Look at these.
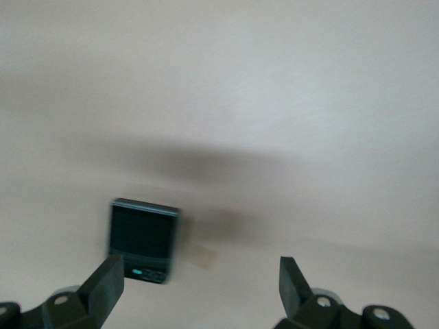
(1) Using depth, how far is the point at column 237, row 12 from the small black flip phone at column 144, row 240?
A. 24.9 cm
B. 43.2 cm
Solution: A.
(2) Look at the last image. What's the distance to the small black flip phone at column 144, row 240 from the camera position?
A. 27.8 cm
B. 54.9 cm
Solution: A.
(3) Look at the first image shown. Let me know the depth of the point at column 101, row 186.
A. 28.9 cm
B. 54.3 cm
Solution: A.
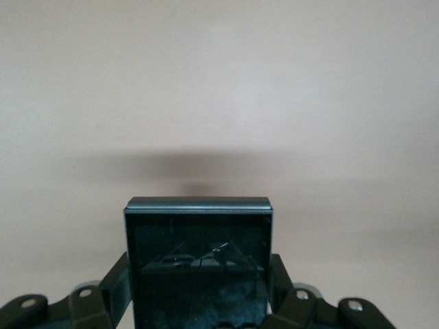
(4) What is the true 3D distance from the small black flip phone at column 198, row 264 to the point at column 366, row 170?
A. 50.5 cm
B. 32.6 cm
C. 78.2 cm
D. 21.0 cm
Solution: D.
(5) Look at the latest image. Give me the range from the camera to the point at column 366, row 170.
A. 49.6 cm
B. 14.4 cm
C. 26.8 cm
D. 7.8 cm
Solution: C.
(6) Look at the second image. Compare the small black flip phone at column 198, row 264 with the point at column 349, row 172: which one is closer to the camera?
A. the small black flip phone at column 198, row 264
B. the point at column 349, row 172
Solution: A.
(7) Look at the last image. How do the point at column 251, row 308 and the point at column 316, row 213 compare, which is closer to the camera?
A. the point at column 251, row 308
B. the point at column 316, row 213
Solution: A.
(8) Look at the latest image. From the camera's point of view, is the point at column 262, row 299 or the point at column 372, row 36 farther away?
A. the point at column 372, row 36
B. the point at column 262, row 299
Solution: A.
